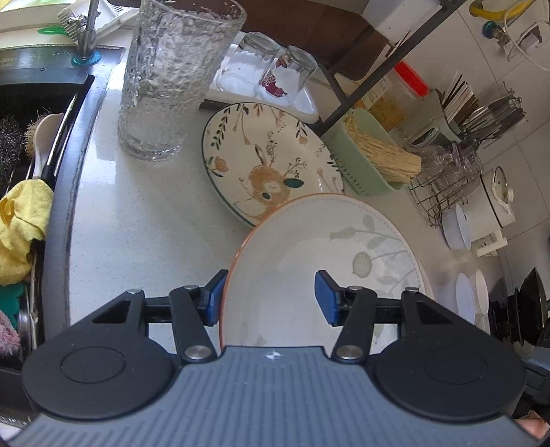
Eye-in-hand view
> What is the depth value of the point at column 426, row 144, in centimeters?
48.2 cm
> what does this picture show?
a gripper's view of a kitchen counter with plates, glasses and other kitchenware beside a sink.
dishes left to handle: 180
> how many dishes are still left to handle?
180 dishes
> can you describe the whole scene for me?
this is a kitchen counter next to a sink, seen at a tilt, with a dark gripper along the bottom edge. there are patterned plates, a tall textured clear glass, some smaller glasses and a green basket on the counter. a yellow cloth and a brush sit by the sink on the left, and more dishes and utensils are off to the right.
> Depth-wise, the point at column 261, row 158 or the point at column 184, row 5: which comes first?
the point at column 184, row 5
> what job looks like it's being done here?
picking up or placing a plate
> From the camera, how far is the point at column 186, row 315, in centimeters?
7.7 cm
